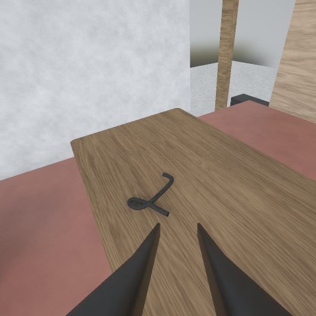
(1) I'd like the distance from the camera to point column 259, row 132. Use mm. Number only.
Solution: 369
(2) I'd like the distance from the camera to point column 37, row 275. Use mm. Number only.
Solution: 205
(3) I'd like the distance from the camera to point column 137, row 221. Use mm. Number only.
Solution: 238
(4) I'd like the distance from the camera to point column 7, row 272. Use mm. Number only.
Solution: 212
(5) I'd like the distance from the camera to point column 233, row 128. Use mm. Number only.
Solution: 394
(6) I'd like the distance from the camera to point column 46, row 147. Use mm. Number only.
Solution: 679
